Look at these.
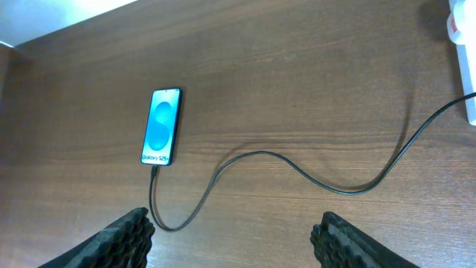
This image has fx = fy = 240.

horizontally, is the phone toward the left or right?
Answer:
left
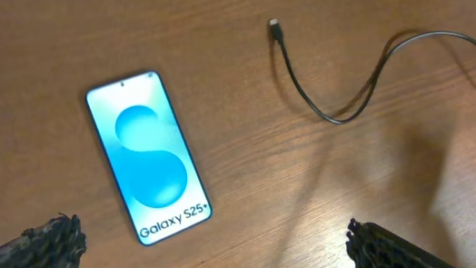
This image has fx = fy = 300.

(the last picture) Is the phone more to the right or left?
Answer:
left
